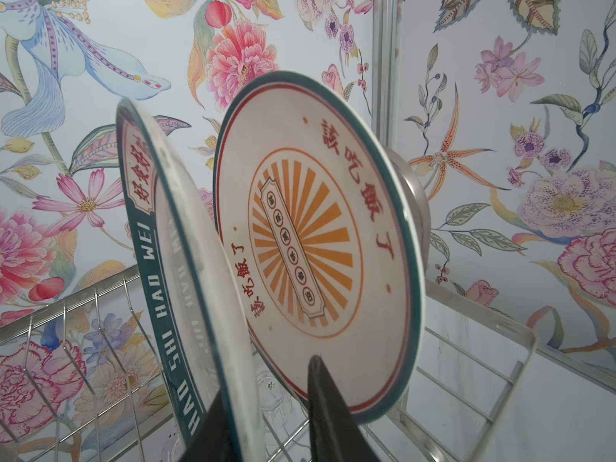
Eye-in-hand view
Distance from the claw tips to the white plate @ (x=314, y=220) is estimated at 3 inches.
